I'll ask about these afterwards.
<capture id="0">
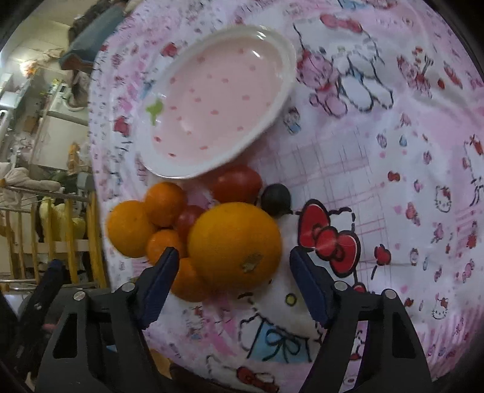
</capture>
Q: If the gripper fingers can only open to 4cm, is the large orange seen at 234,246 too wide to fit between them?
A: Yes
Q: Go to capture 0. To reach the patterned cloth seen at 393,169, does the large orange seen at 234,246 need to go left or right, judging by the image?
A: right
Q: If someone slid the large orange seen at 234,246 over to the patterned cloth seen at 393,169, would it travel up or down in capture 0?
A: up
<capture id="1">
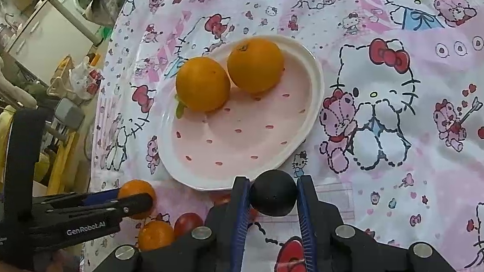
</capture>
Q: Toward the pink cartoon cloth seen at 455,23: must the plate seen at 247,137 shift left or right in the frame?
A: right
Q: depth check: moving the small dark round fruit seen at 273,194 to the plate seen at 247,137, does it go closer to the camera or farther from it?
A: farther
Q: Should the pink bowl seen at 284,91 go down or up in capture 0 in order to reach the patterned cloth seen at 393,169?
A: down
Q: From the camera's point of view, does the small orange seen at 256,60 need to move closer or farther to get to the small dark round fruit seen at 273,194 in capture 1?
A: closer
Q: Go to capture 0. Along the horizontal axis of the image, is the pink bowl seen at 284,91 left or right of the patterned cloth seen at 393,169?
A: left
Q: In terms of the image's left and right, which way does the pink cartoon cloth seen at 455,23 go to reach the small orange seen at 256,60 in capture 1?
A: left
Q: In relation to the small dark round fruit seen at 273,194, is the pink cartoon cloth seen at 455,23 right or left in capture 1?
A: right
